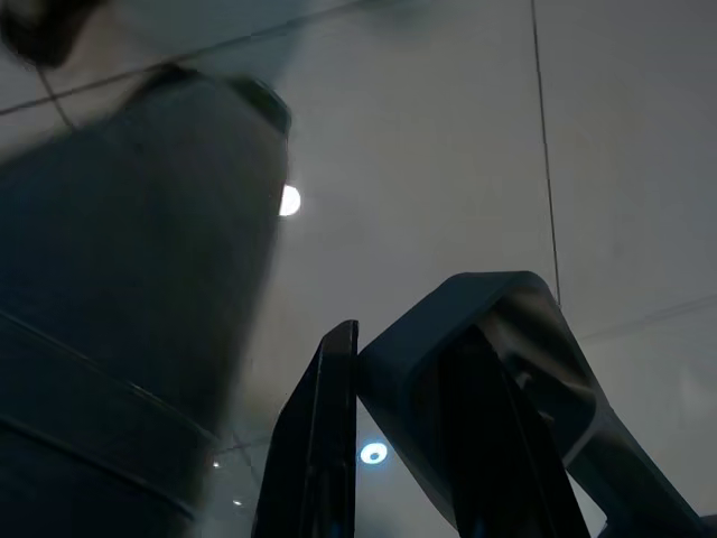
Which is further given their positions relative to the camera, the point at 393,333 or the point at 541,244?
the point at 541,244

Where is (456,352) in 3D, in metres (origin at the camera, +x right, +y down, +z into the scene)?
(0.020, 0.019, 0.093)

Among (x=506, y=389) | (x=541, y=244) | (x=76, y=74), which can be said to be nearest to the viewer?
(x=506, y=389)

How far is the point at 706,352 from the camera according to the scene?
2.723 ft

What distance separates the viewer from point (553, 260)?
0.696 m

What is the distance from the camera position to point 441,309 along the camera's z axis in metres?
0.103

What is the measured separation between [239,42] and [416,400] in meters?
0.537

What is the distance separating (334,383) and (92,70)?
1.855ft

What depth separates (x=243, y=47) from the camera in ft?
1.690

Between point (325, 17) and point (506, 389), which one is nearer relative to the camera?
point (506, 389)

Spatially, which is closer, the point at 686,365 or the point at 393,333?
the point at 393,333

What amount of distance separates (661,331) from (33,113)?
39.39 inches

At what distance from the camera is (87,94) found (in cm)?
51.3

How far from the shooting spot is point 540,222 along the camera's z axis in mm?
664

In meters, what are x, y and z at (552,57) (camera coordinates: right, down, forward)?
(0.256, -0.265, 0.592)

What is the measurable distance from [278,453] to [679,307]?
940 millimetres

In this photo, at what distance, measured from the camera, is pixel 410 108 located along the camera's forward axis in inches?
22.52

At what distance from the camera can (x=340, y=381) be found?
0.089 m

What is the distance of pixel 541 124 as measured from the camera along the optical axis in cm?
61.6

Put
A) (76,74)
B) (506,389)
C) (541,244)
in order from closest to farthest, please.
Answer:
(506,389)
(76,74)
(541,244)

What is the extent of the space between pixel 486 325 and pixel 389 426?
0.116 feet

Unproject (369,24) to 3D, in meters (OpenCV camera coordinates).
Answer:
(0.014, -0.279, 0.535)

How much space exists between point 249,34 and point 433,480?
55.0cm
